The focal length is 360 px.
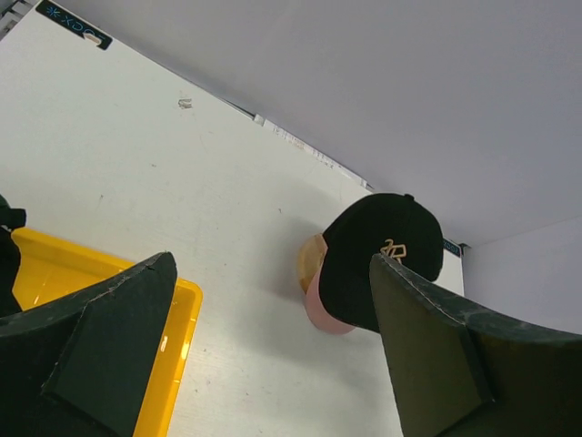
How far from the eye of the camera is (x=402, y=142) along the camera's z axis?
0.764 m

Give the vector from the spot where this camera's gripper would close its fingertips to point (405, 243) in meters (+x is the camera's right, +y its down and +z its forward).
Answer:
(0.180, 0.014, 0.365)

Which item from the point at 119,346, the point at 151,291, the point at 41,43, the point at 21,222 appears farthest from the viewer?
the point at 41,43

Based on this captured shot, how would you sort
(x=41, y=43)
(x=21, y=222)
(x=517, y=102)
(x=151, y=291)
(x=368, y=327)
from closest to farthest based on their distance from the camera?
1. (x=151, y=291)
2. (x=21, y=222)
3. (x=368, y=327)
4. (x=41, y=43)
5. (x=517, y=102)

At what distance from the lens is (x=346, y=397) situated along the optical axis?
63.5 cm

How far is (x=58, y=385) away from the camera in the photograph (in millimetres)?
75

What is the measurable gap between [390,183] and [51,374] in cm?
88.2

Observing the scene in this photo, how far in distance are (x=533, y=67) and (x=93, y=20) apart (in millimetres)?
745

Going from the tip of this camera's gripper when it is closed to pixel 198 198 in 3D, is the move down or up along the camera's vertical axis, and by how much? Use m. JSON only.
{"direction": "up", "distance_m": 0.056}

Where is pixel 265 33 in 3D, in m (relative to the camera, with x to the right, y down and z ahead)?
(-0.033, -0.322, 0.606)

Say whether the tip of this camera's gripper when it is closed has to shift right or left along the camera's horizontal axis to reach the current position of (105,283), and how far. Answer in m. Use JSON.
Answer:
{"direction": "left", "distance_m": 0.049}

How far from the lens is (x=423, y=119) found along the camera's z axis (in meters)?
0.699

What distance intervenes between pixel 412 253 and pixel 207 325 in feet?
1.063

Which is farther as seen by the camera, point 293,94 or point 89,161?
point 293,94

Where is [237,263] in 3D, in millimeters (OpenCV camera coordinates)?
(-79, 71, 611)

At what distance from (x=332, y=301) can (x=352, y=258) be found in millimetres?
72

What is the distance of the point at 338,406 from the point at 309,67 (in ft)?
1.993

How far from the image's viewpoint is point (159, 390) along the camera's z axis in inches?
17.71

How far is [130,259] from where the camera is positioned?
518mm

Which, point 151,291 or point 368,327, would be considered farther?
point 368,327

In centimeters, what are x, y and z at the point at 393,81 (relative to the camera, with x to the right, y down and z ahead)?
(19.7, -25.3, 64.0)

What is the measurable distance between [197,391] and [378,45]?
23.96 inches

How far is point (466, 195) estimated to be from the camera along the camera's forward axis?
34.12 inches

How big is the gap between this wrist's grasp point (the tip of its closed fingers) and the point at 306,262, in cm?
52.2

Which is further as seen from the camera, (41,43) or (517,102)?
(517,102)

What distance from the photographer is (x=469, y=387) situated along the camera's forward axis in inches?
2.74

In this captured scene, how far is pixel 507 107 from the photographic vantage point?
0.638 m
